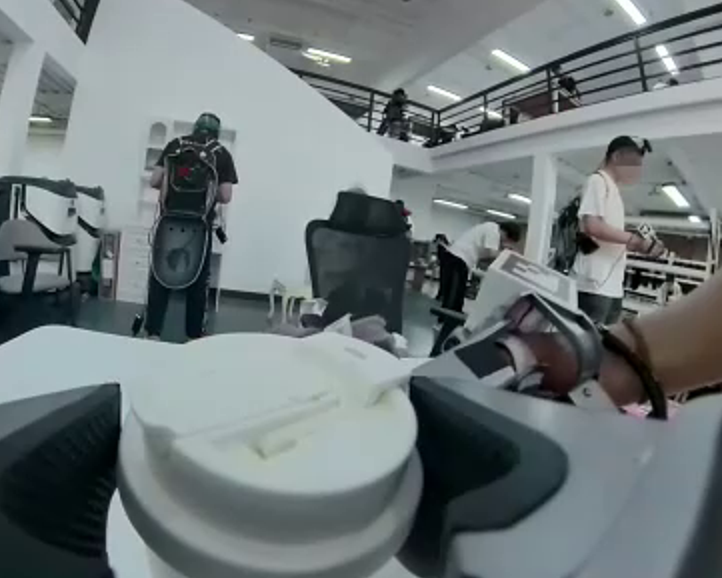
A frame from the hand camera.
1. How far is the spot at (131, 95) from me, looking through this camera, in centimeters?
211.1cm or so.
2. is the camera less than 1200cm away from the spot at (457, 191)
yes
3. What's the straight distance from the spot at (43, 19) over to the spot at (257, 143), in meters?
approx 2.525m
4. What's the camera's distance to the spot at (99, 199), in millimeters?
I'd say 2081mm.
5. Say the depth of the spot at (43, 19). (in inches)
Roughly 38.0in from the viewpoint.
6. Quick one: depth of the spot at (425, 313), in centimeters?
497.1cm, roughly.
